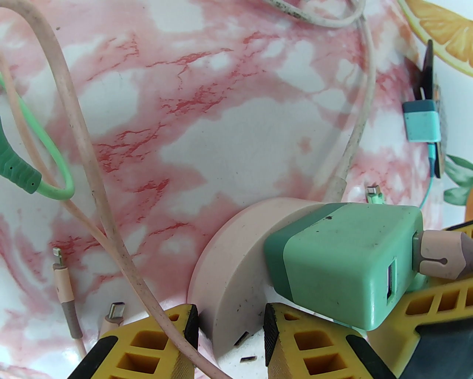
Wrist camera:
Measured sideways from the fingers, the position of the round pink socket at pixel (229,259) is 5 mm to the right.
The scene depth at the round pink socket is 90 mm.
